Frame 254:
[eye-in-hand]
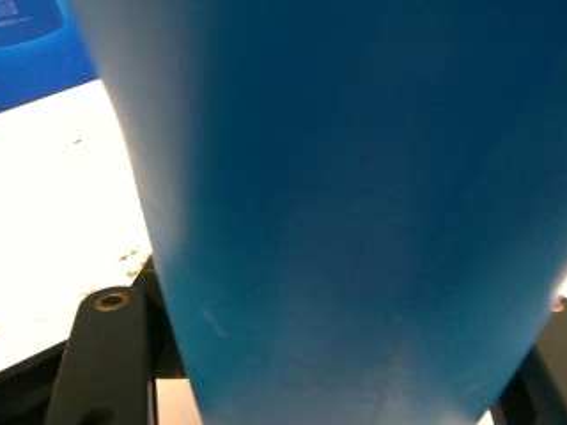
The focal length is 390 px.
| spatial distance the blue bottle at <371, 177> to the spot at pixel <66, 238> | 20.2 cm |
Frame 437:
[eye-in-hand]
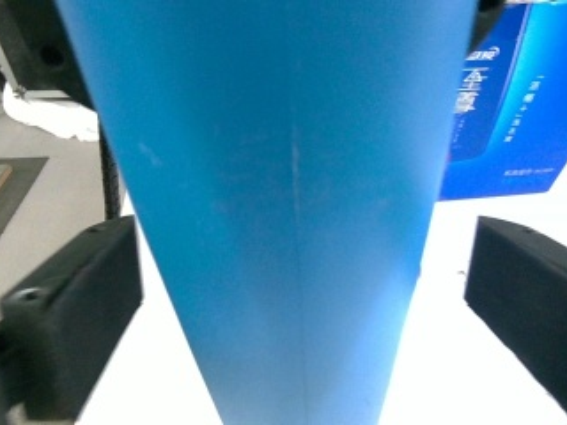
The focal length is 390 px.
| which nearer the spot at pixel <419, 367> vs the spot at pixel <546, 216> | the spot at pixel <419, 367> |
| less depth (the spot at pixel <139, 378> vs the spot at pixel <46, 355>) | the spot at pixel <46, 355> |
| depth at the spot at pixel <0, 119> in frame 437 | 171.0 cm |
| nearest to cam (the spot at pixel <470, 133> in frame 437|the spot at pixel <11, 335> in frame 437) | the spot at pixel <11, 335> in frame 437 |
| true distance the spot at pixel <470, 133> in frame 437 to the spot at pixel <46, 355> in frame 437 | 31.6 cm |
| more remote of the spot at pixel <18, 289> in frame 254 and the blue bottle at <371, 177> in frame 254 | the spot at pixel <18, 289> in frame 254 |
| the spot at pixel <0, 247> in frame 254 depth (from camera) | 19.3 cm |
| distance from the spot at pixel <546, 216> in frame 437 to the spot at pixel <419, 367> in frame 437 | 20.0 cm |
